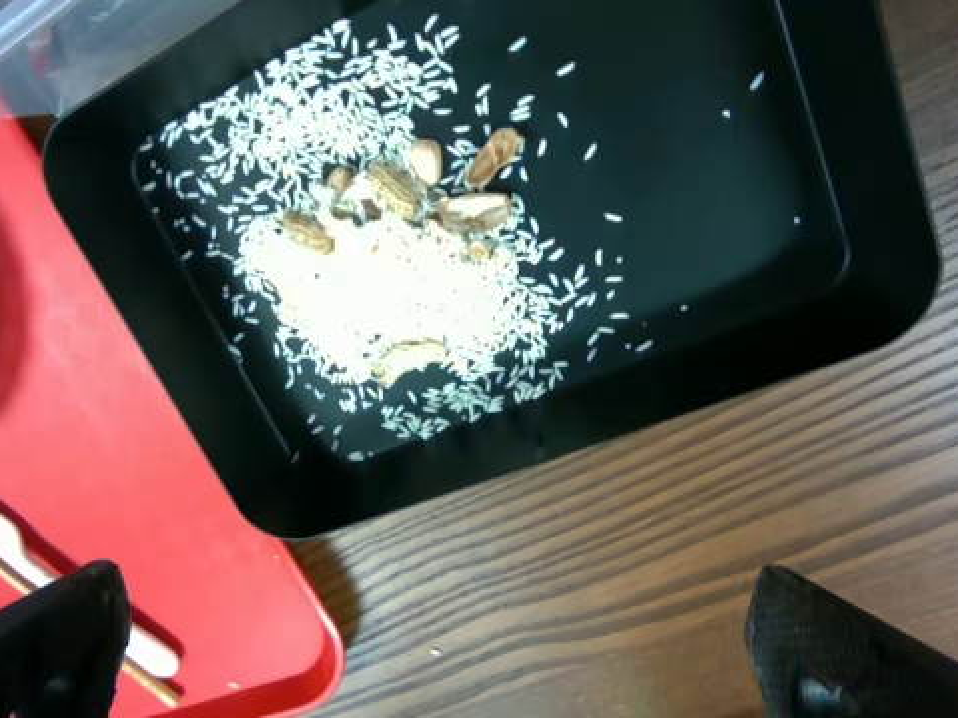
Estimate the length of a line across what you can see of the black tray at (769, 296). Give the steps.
Actual size ~ 27.5 cm
Edges: (125, 318), (894, 67)
Size in the image = sqrt((894 - 125)**2 + (318 - 67)**2) = 809 px
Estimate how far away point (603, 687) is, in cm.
32.8
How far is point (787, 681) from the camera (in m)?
0.09
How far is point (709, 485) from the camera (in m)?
0.28
